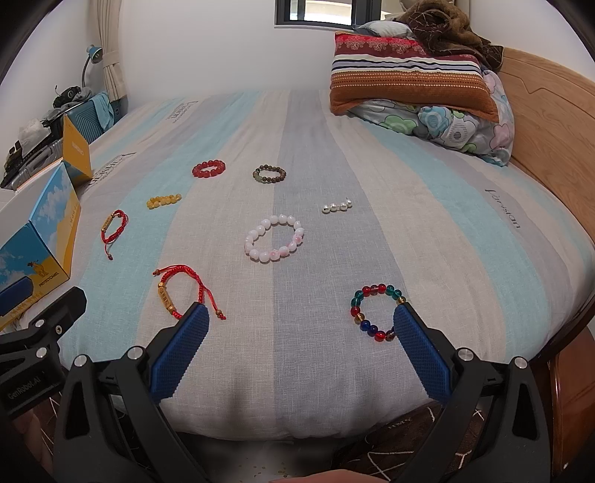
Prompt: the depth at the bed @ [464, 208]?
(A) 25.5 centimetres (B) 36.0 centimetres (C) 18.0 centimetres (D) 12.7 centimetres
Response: B

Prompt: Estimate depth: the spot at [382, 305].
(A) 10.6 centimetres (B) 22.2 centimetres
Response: B

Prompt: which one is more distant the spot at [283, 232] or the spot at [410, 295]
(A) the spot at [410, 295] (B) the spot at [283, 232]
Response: B

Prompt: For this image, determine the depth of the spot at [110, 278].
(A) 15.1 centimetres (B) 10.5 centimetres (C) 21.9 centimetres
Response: C

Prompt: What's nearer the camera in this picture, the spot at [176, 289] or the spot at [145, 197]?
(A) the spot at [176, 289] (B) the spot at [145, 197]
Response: A

